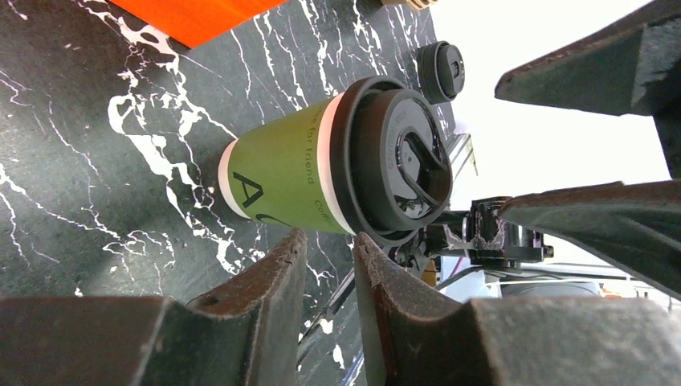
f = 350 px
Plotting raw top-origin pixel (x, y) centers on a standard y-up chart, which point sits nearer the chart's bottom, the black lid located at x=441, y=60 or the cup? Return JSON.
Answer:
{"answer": "the black lid"}
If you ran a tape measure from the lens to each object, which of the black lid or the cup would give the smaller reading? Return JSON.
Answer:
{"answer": "the cup"}
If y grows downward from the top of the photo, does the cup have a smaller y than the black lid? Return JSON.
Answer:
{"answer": "no"}
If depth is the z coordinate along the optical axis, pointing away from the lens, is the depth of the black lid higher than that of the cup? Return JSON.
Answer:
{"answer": "yes"}
